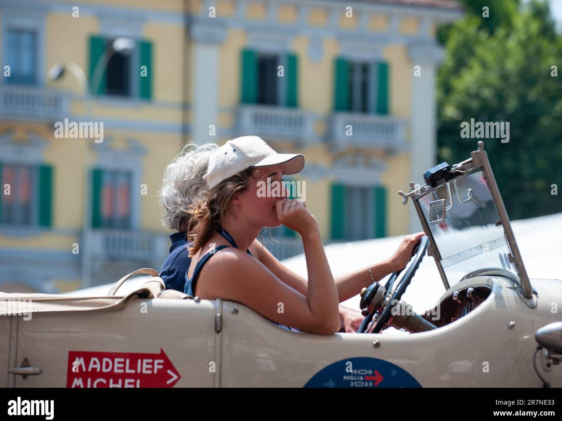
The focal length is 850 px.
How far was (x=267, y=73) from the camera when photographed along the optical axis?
820 inches

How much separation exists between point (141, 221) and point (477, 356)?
17.4m

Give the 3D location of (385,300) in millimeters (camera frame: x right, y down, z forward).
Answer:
(399, 345, 3269)

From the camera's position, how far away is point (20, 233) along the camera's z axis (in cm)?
1911

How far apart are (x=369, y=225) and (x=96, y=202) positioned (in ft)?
21.7

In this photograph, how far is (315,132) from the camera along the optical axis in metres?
20.7

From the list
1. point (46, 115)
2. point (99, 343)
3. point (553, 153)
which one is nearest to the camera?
point (99, 343)

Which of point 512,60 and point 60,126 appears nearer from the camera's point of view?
point 60,126

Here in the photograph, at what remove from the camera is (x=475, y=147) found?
25.5 m

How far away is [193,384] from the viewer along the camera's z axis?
2.73m

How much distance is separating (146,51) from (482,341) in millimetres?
17937

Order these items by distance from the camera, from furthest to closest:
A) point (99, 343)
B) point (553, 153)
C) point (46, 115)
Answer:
point (553, 153), point (46, 115), point (99, 343)

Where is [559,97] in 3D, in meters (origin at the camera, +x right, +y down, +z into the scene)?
(8.22, -3.34, 25.27)

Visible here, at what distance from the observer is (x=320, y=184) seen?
824 inches

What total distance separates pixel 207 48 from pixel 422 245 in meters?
17.4

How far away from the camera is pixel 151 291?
280 centimetres

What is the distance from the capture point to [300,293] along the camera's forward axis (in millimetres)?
2924

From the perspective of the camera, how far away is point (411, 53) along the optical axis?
21.6 metres

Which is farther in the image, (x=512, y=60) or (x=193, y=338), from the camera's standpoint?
(x=512, y=60)

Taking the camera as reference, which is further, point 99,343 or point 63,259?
point 63,259

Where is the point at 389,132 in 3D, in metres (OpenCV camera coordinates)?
(2.69, -1.94, 21.11)

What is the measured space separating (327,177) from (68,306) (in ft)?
60.3

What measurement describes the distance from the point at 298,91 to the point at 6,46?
682 cm
